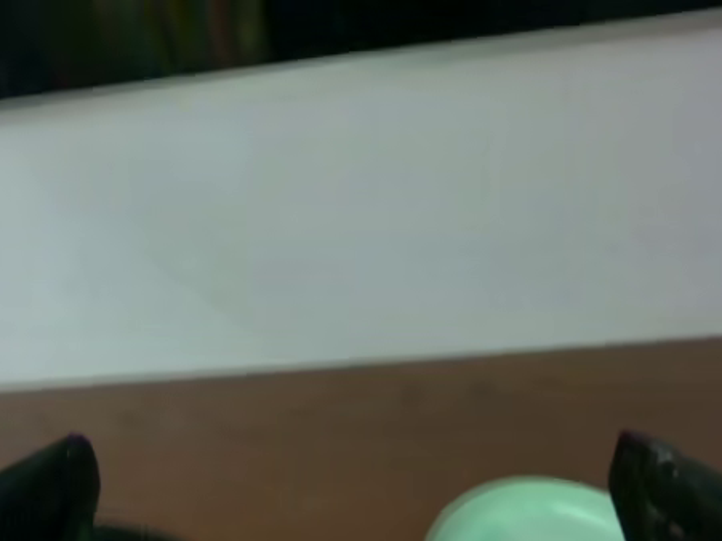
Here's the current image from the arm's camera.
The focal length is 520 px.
Operator: Relative to the claw's center line in the wrist camera, how far up or down is the plates at (543, 532) (centimetres)?
Robot: down by 26.1 centimetres
Operator: Is the plates at (543, 532) leftward or rightward of the gripper?
Robot: right
Operator: How far away does the plates at (543, 532) sit from the point where this was shot (centimetres)?
Robot: 39.1 centimetres
